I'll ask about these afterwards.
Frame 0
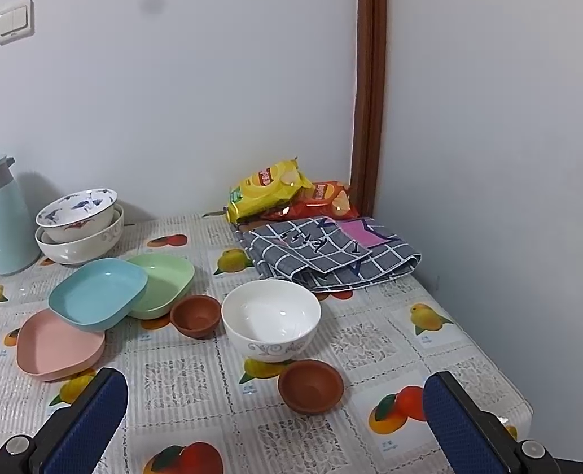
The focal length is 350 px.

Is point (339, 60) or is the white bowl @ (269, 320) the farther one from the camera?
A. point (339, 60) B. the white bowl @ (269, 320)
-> A.
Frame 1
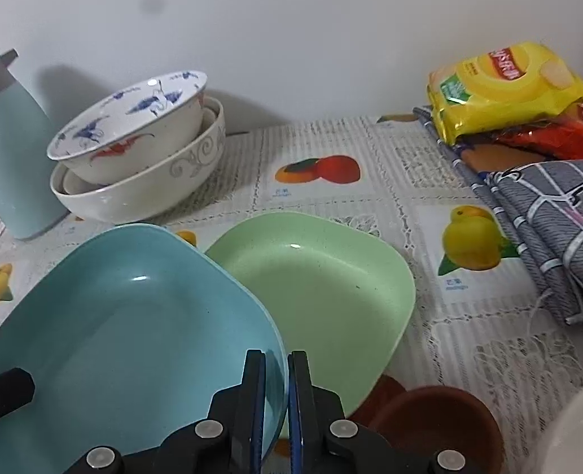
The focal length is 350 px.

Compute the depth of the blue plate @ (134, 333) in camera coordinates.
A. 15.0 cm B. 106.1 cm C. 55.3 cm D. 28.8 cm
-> A.
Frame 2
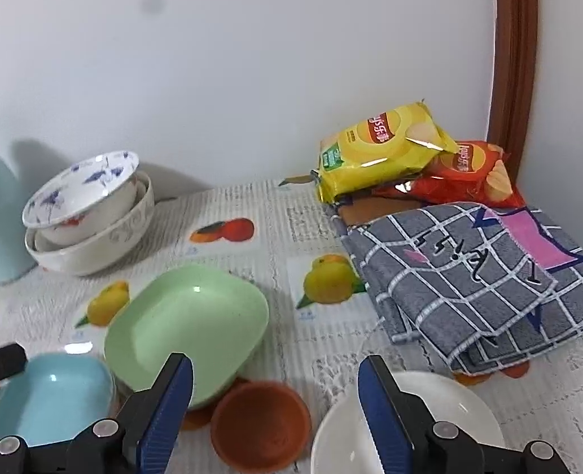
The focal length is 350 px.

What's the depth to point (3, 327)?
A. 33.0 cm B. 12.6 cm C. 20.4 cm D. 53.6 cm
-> A.
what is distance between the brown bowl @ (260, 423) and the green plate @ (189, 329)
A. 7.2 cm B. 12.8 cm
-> B.
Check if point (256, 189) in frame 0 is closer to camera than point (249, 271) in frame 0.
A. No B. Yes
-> A.
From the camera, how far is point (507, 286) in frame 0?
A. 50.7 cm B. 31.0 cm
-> A.
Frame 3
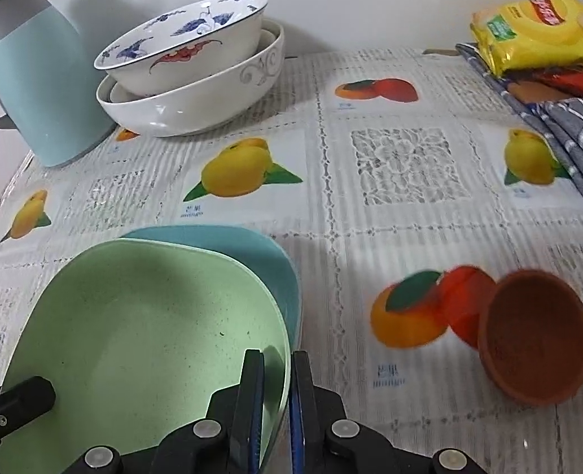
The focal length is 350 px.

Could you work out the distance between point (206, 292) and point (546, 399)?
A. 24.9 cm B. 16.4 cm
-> B.
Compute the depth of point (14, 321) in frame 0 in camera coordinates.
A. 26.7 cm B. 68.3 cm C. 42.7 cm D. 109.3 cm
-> C.
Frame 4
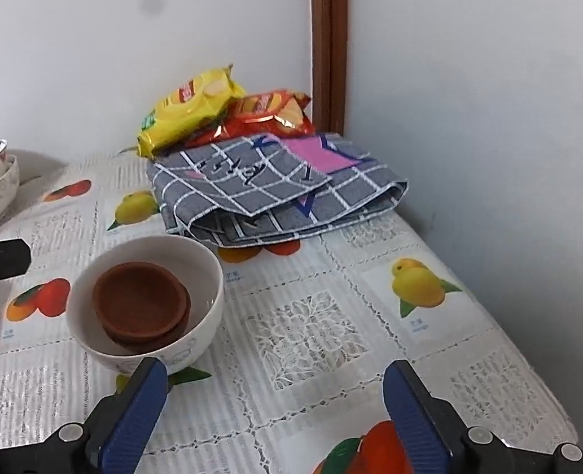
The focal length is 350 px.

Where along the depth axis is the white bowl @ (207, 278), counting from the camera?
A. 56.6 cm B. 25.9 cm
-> B.
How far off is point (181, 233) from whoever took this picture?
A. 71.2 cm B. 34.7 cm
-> B.
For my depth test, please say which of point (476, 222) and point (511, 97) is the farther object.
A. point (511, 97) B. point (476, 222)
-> B.
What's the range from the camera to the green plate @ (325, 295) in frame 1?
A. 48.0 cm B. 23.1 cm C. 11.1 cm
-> B.
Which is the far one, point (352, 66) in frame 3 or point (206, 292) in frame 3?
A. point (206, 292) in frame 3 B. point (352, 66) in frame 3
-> B.
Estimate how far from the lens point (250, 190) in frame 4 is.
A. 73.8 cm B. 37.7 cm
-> B.
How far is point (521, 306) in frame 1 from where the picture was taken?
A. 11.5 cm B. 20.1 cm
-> B.
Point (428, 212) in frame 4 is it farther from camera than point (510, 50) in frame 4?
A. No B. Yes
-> B.
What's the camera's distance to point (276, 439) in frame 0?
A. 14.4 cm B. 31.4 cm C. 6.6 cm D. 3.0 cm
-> B.
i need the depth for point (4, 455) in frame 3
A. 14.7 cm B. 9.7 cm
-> B.
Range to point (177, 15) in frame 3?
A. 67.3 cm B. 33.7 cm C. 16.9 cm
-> B.
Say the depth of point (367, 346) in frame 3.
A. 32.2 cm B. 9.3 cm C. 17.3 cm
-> C.
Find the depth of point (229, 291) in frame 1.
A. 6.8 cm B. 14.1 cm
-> B.
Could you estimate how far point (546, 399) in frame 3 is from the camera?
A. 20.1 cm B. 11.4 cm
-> B.
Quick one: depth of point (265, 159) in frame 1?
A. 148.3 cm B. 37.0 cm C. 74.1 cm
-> B.
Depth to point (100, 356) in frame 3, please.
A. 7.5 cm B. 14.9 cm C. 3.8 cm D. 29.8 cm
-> B.
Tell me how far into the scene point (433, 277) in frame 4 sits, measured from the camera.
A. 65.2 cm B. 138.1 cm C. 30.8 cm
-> C.
